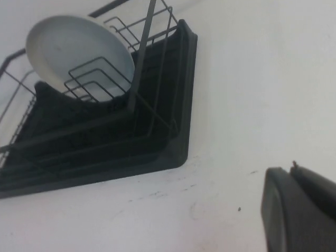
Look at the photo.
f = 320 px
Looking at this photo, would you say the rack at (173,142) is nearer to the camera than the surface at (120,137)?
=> yes
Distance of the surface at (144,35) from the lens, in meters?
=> Estimated at 0.477 m.
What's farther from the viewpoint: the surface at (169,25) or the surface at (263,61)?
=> The surface at (169,25) is the farther one.
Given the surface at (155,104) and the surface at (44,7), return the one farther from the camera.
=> The surface at (44,7) is further away.
